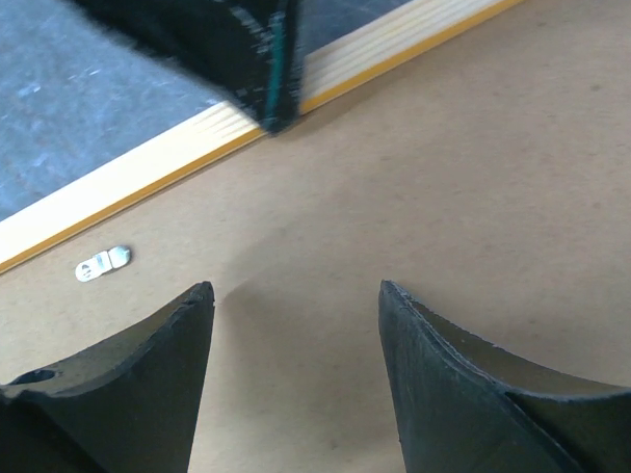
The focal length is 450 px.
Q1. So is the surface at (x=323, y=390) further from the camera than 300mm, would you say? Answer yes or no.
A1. No

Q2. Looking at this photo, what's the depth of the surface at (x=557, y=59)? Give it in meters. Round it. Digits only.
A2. 0.15

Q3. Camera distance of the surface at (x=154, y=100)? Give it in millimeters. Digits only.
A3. 181

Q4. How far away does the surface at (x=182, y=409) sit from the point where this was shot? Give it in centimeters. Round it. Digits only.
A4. 11

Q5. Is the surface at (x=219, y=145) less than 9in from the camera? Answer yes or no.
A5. Yes

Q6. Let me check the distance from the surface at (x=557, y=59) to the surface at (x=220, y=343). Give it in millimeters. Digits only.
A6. 151

